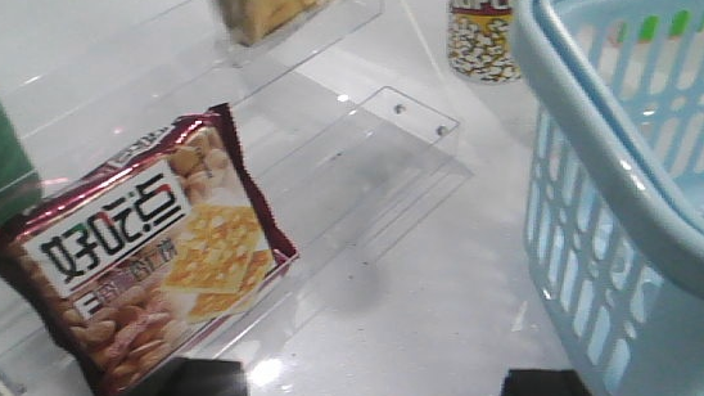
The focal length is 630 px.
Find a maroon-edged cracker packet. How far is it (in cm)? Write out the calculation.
Pixel: (163, 242)
Edges: (43, 321), (254, 181)
Apparent size = √((254 - 43)² + (321 - 181)²) = 253 px
True size ≈ 13.8 cm
Depth = focal length × true size / apparent size = 630 × 13.8 / 253 = 34.4 cm
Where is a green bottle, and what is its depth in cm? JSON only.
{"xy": [0, 178], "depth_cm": 31.4}
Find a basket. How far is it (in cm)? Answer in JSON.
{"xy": [657, 223], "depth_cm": 21.5}
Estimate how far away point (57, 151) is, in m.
0.519
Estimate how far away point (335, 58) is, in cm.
60.4
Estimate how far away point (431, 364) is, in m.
0.390
